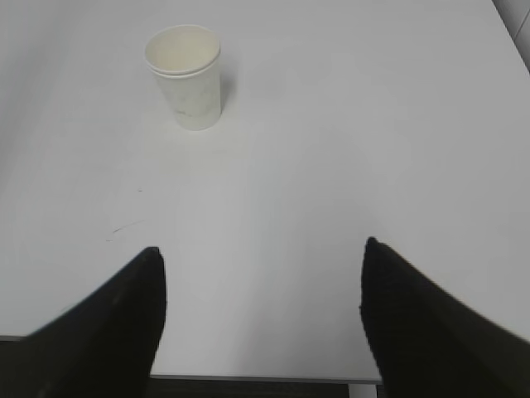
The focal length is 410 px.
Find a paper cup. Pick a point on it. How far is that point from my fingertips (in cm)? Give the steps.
Where the fingertips would meet: pixel (262, 269), depth ≈ 12.1 cm
Paper cup: pixel (185, 75), depth ≈ 37.3 cm
Forward = object depth - fingertip depth = 37.3 - 12.1 = 25.2 cm
Right of the fingertips ≈ -7.3 cm
Down from the fingertips ≈ -12.4 cm
Straight-line distance = √(forward² + right² + down²) = √(25.2² + (-7.3)² + (-12.4)²) = 29.0 cm
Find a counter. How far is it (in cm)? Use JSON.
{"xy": [331, 167], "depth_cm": 40.2}
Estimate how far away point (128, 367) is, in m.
0.092
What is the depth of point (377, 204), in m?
0.378
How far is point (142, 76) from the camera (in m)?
0.479
